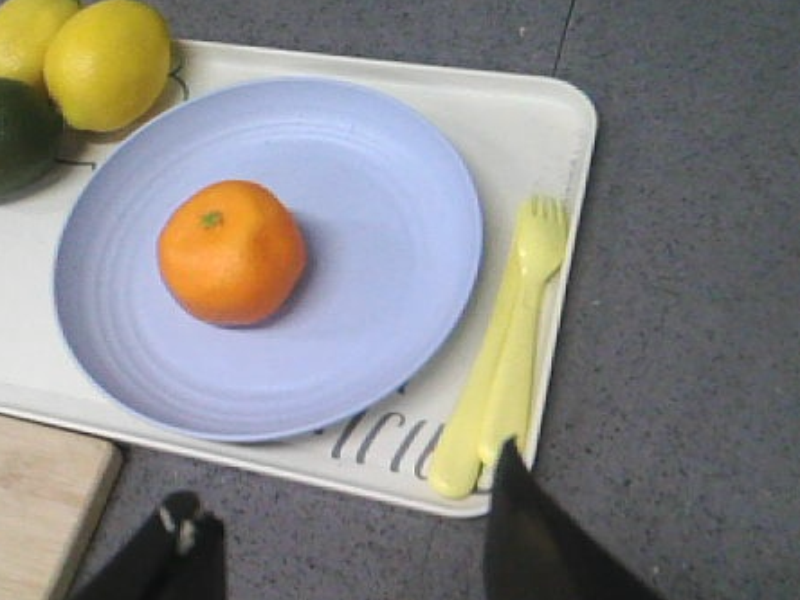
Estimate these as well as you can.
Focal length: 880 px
If a lidar swept both from the same distance, which of the plate near <379, 191> or the orange near <231, 247> would it hit with more beams?
A) the plate B) the orange
A) the plate

If both were equally far from the lens, would the orange near <231, 247> block more of the view behind it than the plate near <379, 191>?
A) no B) yes
A) no

